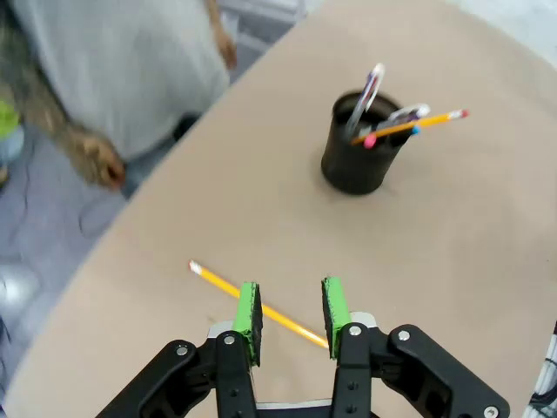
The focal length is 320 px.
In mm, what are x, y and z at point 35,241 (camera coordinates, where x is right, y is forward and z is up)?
(-1206, 1233, -140)

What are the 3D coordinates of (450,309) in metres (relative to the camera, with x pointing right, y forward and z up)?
(0.199, 0.316, -0.111)

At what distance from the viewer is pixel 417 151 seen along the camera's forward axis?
0.397m

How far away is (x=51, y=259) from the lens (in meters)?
1.205

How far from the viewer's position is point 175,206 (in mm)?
361

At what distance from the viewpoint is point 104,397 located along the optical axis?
27.1cm

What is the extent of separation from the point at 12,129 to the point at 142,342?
80.40 inches

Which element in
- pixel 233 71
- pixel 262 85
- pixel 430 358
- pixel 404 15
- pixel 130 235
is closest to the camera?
pixel 430 358

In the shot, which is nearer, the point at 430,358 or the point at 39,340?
the point at 430,358

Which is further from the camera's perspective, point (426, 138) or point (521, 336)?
point (426, 138)

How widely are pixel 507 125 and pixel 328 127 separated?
33.2cm

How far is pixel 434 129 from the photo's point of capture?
1.362 feet

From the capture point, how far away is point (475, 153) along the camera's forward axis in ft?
1.316

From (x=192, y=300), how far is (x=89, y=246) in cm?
119.3

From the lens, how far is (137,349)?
295mm

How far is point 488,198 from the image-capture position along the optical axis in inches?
14.64

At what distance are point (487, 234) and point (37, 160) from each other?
198.6cm

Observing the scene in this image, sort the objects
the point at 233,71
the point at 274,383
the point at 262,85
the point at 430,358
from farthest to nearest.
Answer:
the point at 233,71
the point at 262,85
the point at 274,383
the point at 430,358

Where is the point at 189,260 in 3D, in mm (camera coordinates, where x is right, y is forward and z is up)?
(-98, 336, -52)

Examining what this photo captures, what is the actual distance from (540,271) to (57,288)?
5.328 feet

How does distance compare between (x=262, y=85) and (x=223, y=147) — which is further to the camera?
(x=262, y=85)

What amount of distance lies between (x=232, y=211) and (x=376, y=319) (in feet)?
0.657

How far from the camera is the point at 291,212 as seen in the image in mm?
360
